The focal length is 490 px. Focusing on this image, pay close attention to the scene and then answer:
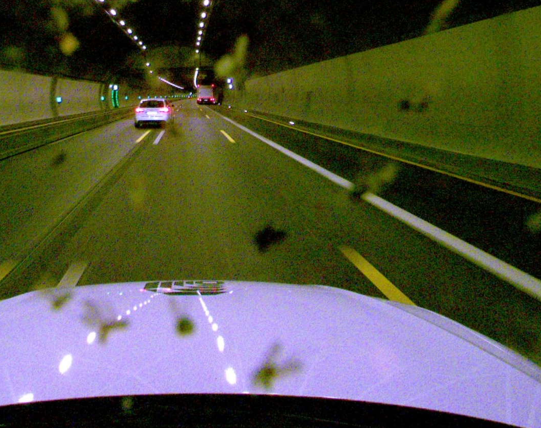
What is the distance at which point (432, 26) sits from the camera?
1325 cm

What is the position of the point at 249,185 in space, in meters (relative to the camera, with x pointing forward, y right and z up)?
(8.47, -0.38, 0.46)

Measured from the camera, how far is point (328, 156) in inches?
494

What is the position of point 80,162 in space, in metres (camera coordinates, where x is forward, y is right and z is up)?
(11.05, -4.43, 1.07)

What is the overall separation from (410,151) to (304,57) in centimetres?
1503

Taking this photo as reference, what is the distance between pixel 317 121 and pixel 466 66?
12.7m

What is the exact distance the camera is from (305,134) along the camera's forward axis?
1912 centimetres

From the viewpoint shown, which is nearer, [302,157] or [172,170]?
[172,170]

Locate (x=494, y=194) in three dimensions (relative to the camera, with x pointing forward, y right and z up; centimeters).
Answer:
(824, 324, 37)

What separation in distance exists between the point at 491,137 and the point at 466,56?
7.05ft

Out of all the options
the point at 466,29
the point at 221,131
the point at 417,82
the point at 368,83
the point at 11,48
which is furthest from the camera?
the point at 11,48

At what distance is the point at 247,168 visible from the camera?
34.3 feet

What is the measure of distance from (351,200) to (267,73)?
32824 mm

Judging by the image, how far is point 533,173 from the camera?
31.6 ft

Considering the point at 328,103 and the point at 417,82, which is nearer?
the point at 417,82

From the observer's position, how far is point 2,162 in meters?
10.8

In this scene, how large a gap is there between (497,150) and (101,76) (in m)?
47.2

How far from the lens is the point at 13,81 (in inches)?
1002

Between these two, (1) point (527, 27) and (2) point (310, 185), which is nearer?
(2) point (310, 185)

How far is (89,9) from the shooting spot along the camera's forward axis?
27800 mm

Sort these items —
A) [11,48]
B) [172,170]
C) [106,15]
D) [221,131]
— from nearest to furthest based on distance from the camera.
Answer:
[172,170], [221,131], [11,48], [106,15]

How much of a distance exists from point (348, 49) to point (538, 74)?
1034 cm

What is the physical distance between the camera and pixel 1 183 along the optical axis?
26.8 ft
